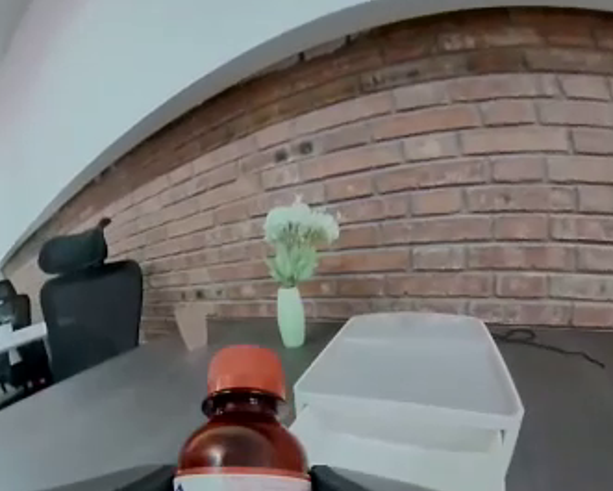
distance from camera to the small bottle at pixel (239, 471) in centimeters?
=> 5.7 cm or so.
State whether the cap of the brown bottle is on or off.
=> The cap is on the bottle.
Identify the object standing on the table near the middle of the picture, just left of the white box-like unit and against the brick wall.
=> A pale green vase with white flowers
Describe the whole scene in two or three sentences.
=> A brown bottle with an orange-red cap is close to the camera, in front of a dark grey tabletop. On the table are a white box-like unit and a pale green vase of white flowers, with a brick wall behind them. Black office chairs are visible on the left.
